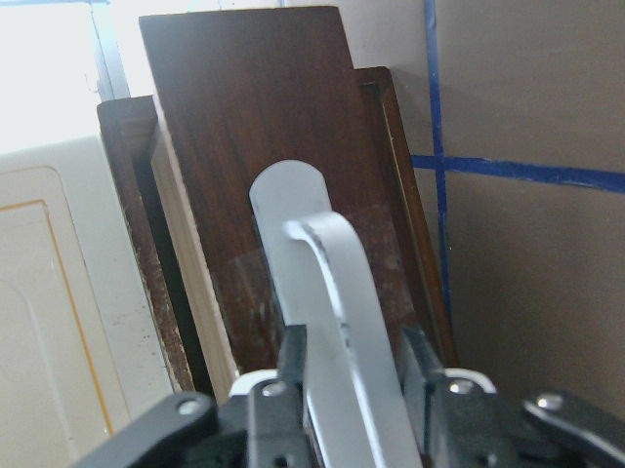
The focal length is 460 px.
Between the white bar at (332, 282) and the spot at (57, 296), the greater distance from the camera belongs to the spot at (57, 296).
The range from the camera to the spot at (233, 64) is 16.3 cm.
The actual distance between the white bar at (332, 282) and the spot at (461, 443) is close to 6.5 cm.
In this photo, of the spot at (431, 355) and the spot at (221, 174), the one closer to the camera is the spot at (431, 355).
